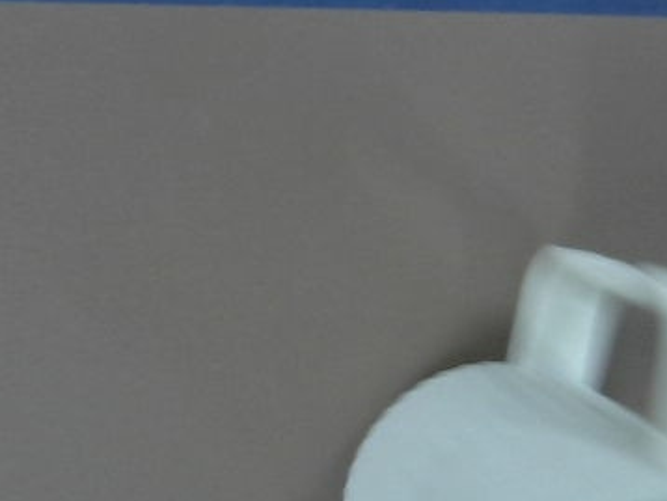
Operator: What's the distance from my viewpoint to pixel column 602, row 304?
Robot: 8.4 inches
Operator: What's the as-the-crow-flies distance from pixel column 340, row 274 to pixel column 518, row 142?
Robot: 2.1 inches
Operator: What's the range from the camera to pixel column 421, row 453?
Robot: 7.4 inches
